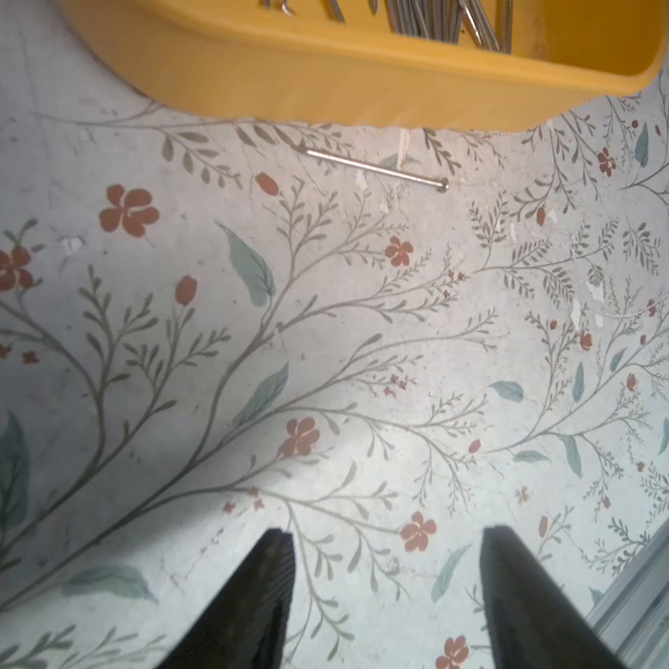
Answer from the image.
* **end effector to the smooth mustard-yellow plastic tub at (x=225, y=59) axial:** 2 in
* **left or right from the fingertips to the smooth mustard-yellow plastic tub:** Left
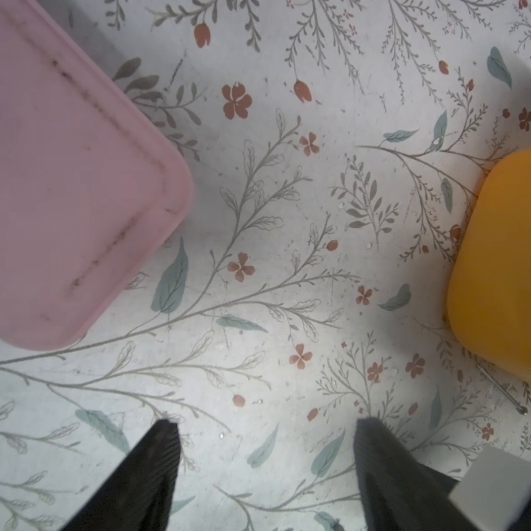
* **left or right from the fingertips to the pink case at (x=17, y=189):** Left
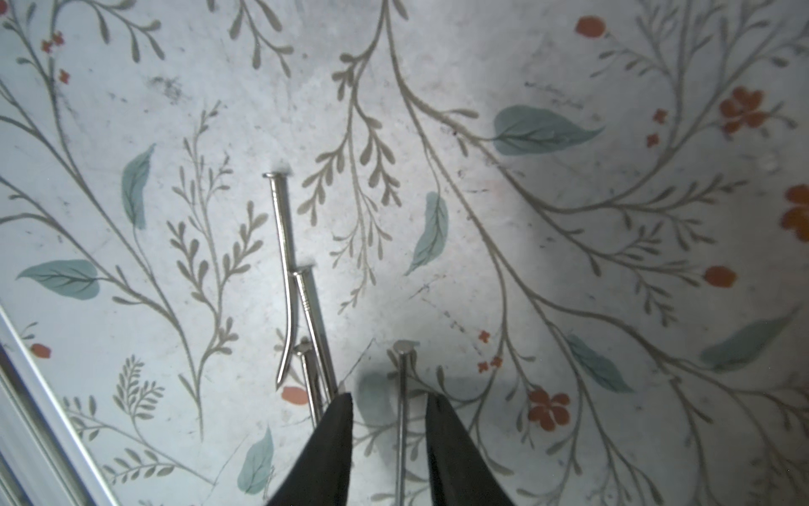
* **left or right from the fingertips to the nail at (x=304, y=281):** Left
